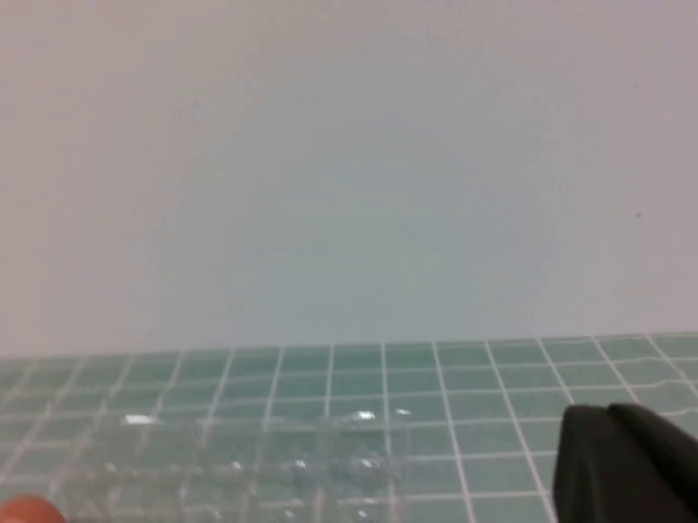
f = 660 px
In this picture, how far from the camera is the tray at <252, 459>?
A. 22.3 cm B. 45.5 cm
B

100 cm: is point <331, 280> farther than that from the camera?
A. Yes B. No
B

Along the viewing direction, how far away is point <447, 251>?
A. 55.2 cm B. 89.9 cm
A

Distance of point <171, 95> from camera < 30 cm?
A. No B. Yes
A

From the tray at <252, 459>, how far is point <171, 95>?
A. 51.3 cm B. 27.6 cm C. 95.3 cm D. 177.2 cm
B

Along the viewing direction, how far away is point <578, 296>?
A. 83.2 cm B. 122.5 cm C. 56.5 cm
C

